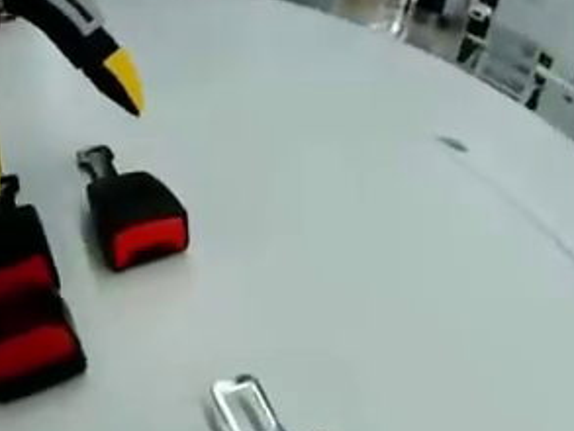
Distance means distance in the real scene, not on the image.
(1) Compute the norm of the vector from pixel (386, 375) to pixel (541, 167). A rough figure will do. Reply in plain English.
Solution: ~0.55 metres
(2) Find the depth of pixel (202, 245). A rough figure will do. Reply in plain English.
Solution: Approximately 0.27 metres.
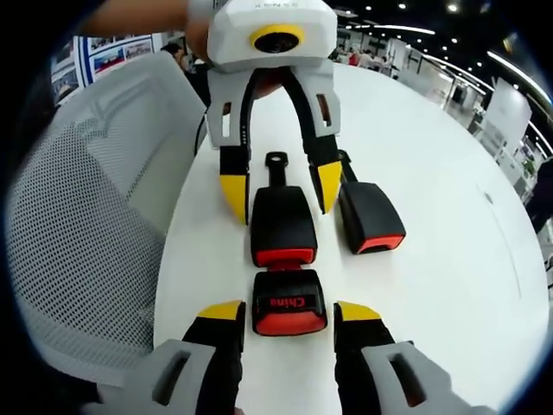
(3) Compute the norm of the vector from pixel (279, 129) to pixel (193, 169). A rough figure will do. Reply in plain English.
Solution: ~0.16 metres
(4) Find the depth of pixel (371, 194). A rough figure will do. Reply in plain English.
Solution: Approximately 0.18 metres.
